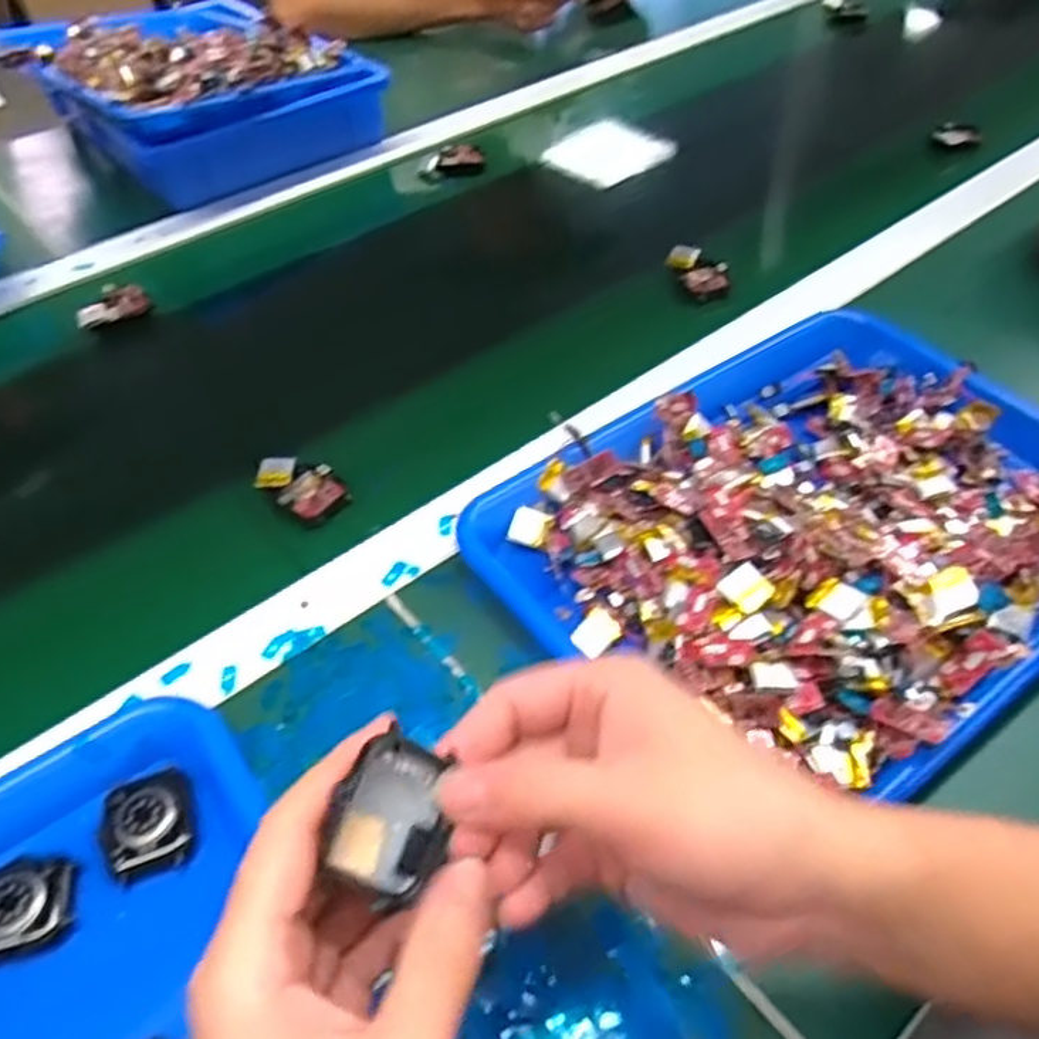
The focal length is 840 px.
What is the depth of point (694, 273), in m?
0.643
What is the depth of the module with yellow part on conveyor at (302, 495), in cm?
50.6
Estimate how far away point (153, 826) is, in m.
0.363
